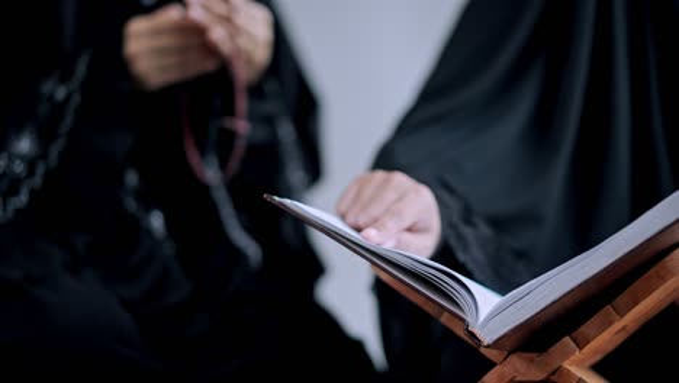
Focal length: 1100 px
Q: how far away is the book page located at (415, 266) from the camera in this shot
(A) 1.22 m (B) 0.74 m
A: B
